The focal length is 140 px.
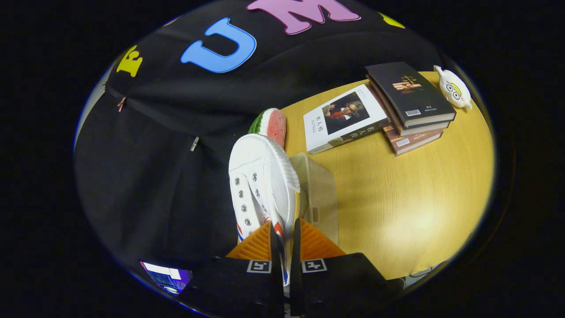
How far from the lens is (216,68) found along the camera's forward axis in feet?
1.570

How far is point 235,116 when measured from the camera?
87.2 centimetres

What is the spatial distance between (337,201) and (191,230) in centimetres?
93.6

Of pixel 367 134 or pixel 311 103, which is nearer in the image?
pixel 367 134

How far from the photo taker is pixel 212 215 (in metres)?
0.897

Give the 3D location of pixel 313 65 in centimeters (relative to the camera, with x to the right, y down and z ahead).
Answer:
(12.1, -51.1, 49.3)

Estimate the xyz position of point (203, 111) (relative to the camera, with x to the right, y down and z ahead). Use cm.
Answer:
(-53.3, -39.0, 75.7)

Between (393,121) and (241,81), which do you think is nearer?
(393,121)

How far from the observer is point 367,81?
455mm

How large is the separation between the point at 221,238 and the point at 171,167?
68.4 centimetres

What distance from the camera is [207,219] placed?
850mm

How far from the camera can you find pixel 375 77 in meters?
0.283

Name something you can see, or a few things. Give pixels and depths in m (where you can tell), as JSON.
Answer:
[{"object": "translucent storage box", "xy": [318, 194], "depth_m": 0.286}, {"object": "white shoe", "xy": [263, 181], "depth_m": 0.138}, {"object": "white book", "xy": [344, 119], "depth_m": 0.383}, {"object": "watermelon slice toy", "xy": [273, 126], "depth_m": 0.529}, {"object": "small white plush", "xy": [453, 88]}, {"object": "wooden table", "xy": [410, 198]}]

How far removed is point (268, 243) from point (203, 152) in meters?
1.121

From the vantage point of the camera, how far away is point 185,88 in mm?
563

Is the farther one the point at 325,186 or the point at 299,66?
the point at 299,66

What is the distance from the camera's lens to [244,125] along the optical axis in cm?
94.7

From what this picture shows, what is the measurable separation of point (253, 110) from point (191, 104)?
1.347 ft
